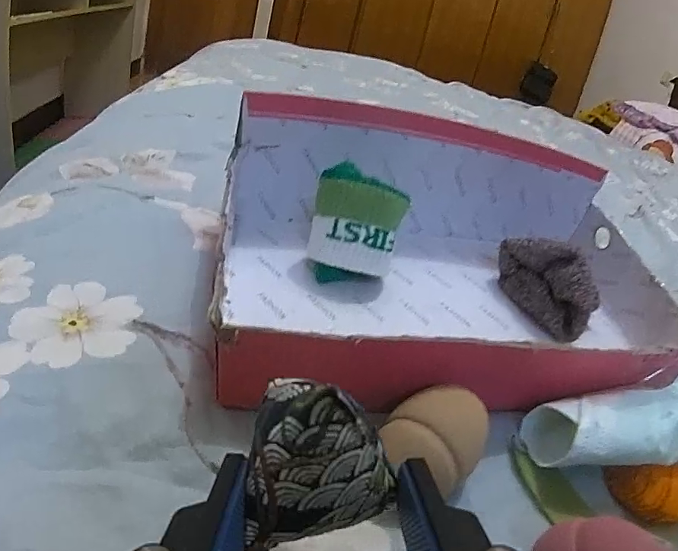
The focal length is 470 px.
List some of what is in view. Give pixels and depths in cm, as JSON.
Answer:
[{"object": "pink box", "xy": [416, 369], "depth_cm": 18.2}, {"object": "green-and-white sock", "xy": [356, 233], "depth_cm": 25.3}, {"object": "grey sock", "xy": [546, 285], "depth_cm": 26.9}, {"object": "black wave-patterned pouch", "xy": [313, 476], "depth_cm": 9.7}]

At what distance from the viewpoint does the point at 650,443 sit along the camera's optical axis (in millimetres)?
161

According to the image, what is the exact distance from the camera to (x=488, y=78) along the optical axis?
111.42 inches

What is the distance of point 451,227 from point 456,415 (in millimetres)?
206

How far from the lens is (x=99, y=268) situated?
0.236 metres

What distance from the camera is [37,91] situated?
165.4 cm

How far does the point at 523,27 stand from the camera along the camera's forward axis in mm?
2621

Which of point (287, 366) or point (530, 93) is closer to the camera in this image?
point (287, 366)

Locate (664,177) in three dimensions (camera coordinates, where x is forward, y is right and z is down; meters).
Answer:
(1.066, 0.914, -0.314)

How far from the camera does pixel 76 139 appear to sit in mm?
389

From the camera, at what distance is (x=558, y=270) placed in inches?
10.28

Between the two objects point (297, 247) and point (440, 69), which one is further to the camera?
point (440, 69)

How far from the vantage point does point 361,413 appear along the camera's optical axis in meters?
0.106

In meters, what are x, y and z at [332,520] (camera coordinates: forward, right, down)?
(0.100, -0.001, 0.058)

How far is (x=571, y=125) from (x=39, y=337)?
1.633 m

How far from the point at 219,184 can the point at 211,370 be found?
175 millimetres

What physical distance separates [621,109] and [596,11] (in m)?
1.661

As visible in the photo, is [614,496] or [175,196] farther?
[175,196]
